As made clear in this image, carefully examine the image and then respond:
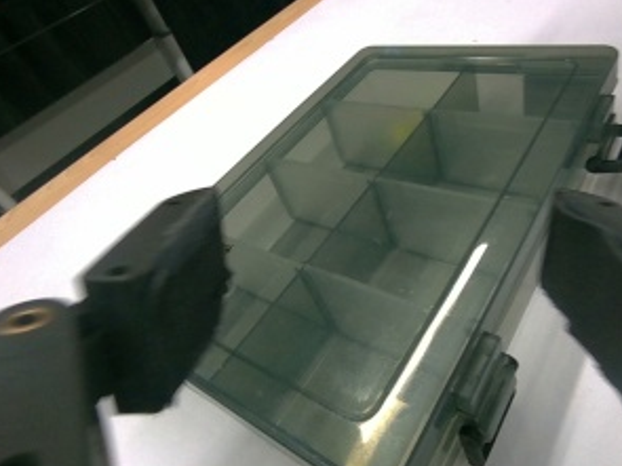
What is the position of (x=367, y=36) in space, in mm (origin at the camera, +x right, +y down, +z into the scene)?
(51, -171, 397)

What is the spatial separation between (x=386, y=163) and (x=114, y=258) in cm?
12.8

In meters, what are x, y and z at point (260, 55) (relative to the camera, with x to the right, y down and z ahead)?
(-0.047, -0.170, 0.447)

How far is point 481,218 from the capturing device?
0.142 meters

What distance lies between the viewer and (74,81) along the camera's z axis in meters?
1.699

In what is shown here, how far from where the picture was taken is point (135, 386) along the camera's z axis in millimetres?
81

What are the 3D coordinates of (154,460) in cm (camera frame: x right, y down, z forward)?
(-5.8, 8.6, 17.7)

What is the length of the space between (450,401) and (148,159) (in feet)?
1.025

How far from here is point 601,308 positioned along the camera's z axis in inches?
3.19

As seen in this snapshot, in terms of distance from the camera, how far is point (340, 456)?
0.352 feet

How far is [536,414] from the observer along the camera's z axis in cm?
13.8

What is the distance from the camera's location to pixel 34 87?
64.47 inches

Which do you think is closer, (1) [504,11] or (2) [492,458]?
(2) [492,458]

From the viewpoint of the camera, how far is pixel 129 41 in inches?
69.68

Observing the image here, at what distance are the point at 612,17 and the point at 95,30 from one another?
5.867 feet

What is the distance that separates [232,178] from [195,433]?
108mm

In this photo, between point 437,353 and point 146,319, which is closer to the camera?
point 146,319

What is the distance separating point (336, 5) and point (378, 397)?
467 millimetres

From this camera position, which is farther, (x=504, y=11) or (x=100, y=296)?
(x=504, y=11)

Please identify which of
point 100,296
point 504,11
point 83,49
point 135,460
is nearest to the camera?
point 100,296

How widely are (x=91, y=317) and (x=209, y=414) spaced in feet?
0.389

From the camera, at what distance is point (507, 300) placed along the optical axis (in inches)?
5.06

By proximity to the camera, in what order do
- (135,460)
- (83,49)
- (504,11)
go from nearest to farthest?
1. (135,460)
2. (504,11)
3. (83,49)
